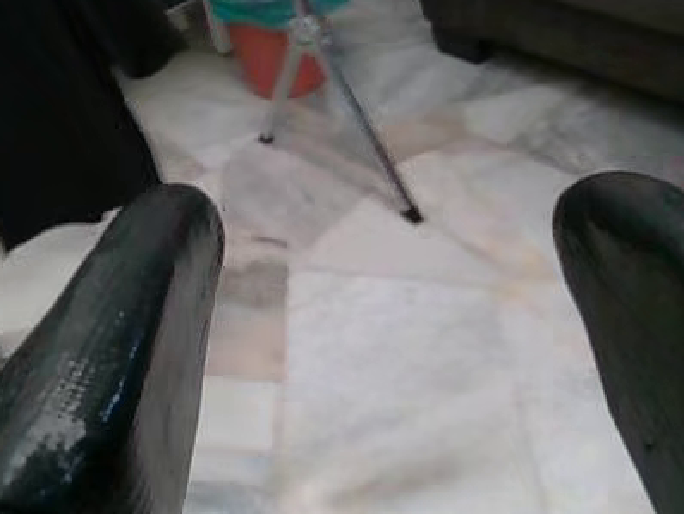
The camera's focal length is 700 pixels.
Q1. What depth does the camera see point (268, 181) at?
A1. 52.2 inches.

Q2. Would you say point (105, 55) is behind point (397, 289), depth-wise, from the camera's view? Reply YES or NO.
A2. NO.

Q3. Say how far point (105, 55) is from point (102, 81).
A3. 1.3 inches.

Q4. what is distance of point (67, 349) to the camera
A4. 2.4 inches.

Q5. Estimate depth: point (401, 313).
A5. 41.6 inches.

